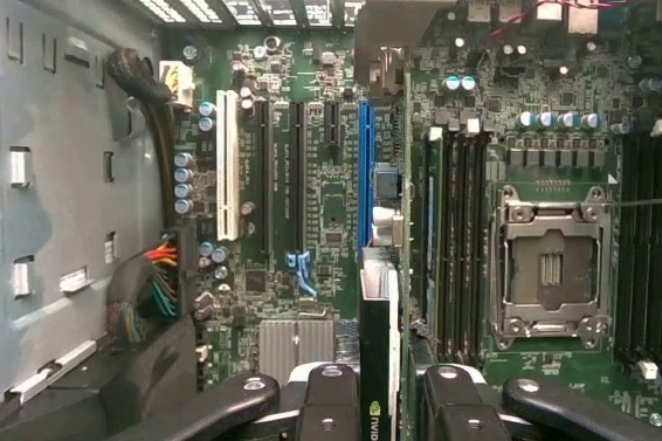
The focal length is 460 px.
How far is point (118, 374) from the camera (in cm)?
17.9
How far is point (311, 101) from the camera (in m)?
0.276
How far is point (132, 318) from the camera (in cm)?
21.1
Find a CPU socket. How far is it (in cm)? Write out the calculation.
Location: (550, 263)
Edge pixels: (549, 335), (550, 201)
Span in the image = √((550 - 549)² + (335 - 201)²) = 134 px
True span ≈ 8.3 cm
Distance = focal length × true span / span in the image = 460 × 8.3 / 134 = 28.5 cm
